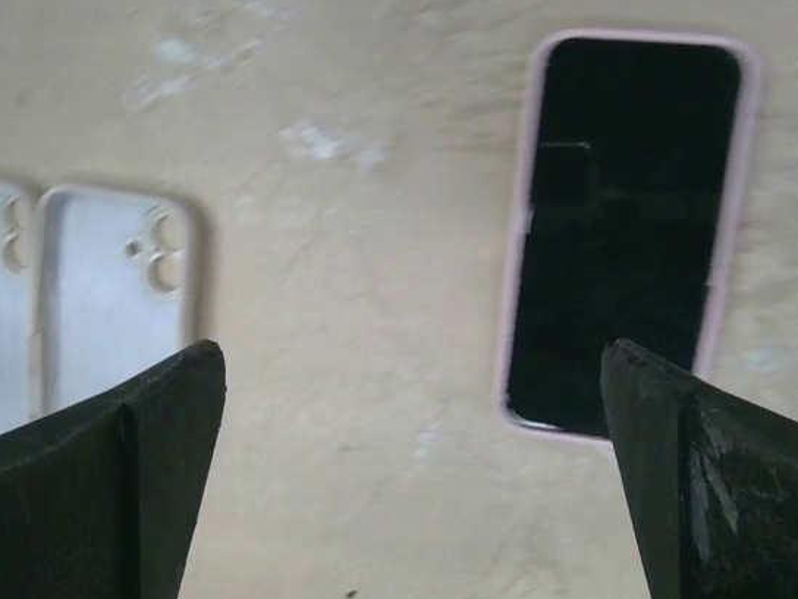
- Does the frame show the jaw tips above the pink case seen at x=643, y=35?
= no
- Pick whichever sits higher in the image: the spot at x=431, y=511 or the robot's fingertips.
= the robot's fingertips
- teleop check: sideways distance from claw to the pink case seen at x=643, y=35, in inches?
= right by 3.1
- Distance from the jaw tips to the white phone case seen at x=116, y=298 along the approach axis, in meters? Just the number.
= 0.095
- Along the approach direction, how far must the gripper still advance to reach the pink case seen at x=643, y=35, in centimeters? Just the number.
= 12.3
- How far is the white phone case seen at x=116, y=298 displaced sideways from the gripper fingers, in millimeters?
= left by 136
